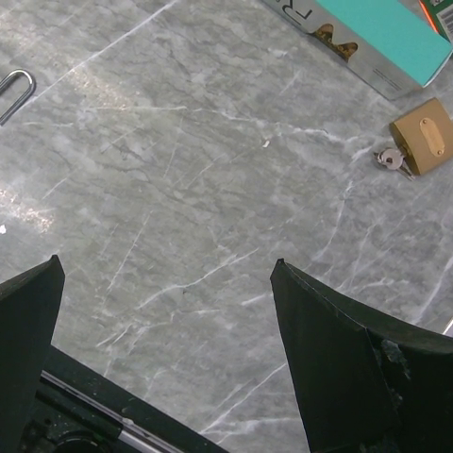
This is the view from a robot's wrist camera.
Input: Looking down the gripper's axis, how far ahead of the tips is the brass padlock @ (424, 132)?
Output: 7.9 inches
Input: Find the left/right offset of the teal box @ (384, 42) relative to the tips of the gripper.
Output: right 6.7 inches
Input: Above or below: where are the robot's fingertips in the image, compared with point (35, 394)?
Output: above
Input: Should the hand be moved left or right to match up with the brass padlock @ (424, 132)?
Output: right
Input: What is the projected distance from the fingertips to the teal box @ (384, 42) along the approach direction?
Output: 8.8 inches
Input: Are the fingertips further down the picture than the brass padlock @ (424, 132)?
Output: yes
